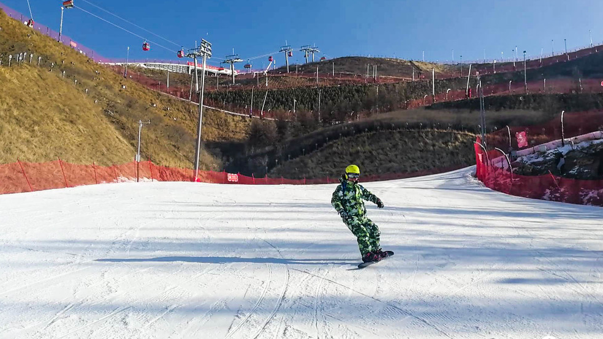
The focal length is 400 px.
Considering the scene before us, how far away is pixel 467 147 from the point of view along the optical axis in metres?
51.4

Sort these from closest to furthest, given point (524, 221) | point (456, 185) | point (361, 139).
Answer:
point (524, 221) < point (456, 185) < point (361, 139)

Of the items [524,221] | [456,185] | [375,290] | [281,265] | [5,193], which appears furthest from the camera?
[456,185]

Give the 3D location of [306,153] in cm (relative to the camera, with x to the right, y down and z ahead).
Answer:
(67, -217, 5558)

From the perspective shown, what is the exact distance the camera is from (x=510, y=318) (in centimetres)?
420

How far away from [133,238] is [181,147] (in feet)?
148

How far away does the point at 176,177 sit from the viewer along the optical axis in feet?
102

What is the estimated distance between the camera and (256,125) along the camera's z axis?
2521 inches

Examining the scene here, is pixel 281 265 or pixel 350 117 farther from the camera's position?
pixel 350 117

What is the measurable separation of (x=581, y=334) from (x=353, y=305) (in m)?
2.30

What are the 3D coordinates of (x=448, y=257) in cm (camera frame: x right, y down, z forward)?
(264, 158, 707)

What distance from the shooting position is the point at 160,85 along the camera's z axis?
73134 millimetres

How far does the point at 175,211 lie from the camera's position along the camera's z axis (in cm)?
1298

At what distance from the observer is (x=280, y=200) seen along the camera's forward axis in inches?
656

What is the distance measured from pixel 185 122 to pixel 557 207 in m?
54.2

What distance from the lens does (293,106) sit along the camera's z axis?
7798cm

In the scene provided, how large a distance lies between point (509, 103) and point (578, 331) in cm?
6155

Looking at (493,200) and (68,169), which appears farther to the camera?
(68,169)

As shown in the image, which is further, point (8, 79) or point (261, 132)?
point (261, 132)

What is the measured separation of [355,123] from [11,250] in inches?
2124

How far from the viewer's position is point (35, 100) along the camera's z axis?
37246 mm

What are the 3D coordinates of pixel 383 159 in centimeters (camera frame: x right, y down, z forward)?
(1087, -133, 5228)

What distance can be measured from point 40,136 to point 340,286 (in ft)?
115
